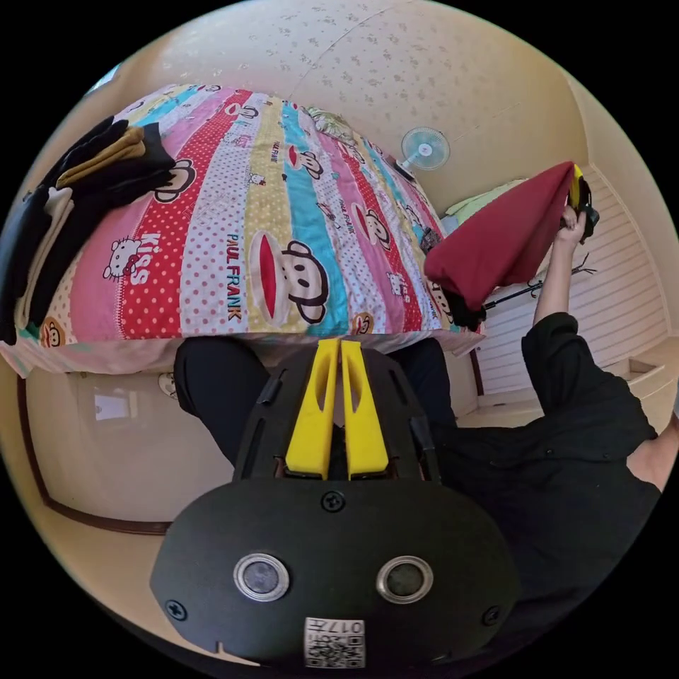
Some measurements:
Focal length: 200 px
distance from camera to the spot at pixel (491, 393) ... 91.9 inches
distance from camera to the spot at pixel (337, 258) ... 19.3 inches
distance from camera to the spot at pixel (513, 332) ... 78.7 inches
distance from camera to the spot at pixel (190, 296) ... 10.7 inches
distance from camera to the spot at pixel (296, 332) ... 15.4 inches
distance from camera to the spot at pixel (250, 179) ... 15.7 inches
